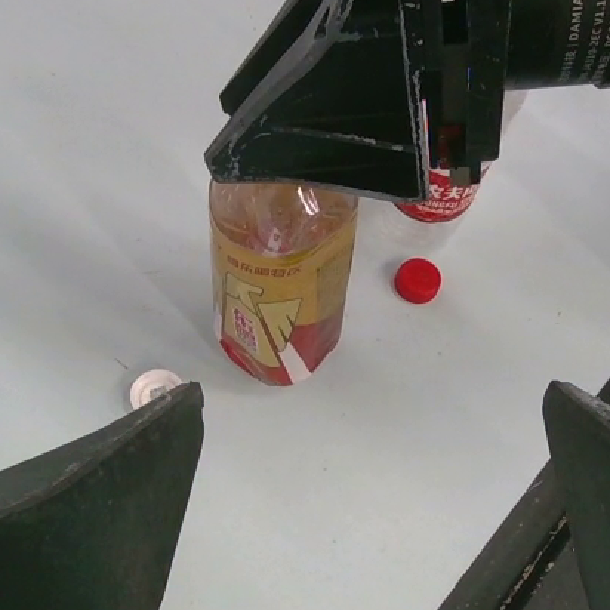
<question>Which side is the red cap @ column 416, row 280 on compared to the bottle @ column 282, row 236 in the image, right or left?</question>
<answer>right</answer>
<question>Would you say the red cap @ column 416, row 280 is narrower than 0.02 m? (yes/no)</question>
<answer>no</answer>
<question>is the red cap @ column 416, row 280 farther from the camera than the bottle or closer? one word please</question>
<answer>farther</answer>
